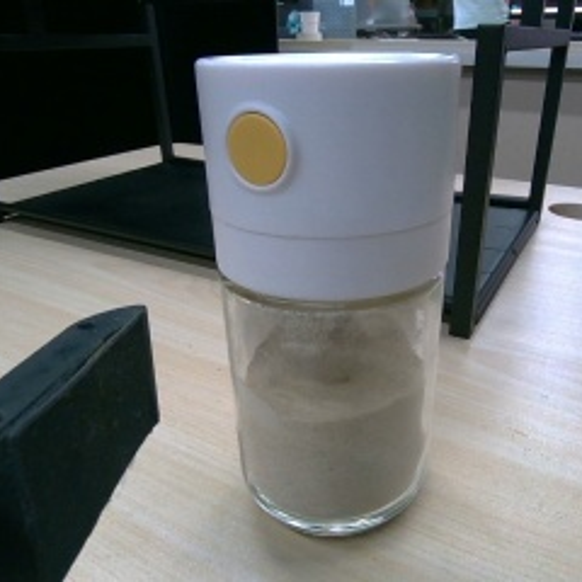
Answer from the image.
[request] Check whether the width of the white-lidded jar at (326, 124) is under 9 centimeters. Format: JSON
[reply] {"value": true}
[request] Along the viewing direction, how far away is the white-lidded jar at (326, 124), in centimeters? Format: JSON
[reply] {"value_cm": 9.6}
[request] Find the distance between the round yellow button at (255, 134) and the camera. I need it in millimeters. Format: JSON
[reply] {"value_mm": 100}
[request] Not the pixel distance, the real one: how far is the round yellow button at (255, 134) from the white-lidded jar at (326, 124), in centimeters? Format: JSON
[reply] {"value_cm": 1.4}
